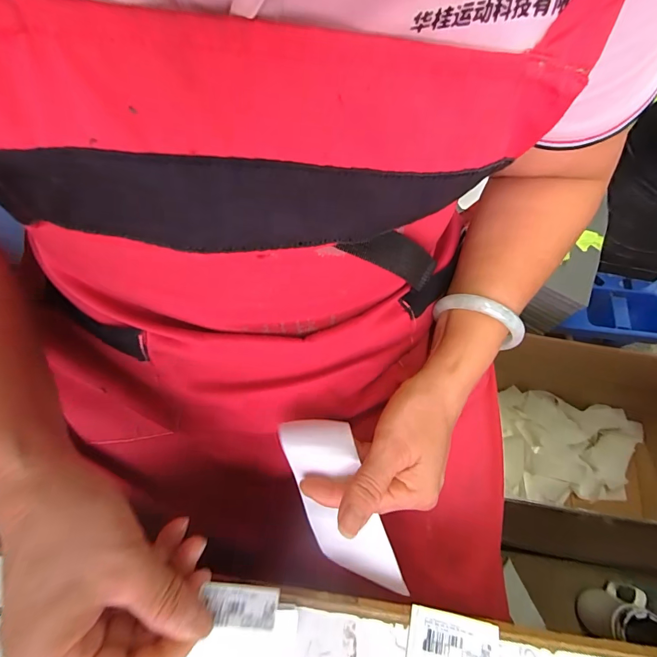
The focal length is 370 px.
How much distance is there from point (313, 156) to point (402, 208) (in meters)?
0.06

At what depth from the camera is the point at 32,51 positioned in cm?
12.4

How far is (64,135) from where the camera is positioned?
0.14m

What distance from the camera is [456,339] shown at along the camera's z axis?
0.27 meters

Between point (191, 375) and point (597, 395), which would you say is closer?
point (191, 375)

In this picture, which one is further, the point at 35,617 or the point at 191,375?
the point at 191,375

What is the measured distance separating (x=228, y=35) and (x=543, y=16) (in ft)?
0.41

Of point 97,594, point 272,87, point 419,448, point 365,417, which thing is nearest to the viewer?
point 272,87

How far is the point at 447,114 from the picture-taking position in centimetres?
16.6

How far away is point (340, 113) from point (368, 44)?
0.03 m

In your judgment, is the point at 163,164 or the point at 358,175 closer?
the point at 163,164

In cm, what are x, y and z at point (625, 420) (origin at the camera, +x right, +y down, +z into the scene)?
(75.2, 23.2, 93.8)

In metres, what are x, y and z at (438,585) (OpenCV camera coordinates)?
(0.088, 0.206, 0.298)

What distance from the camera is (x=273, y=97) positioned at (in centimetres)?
14.7

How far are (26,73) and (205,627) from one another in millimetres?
260

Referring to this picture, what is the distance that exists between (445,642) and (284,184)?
289 mm

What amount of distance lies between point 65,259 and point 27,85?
139 mm

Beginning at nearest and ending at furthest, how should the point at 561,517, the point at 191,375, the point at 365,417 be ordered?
the point at 191,375 < the point at 365,417 < the point at 561,517

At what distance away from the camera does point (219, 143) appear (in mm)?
153

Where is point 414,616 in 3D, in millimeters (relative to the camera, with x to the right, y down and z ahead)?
(56, 187, 241)

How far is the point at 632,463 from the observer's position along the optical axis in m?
0.95

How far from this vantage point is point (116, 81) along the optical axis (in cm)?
13.3

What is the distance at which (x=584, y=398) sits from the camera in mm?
980
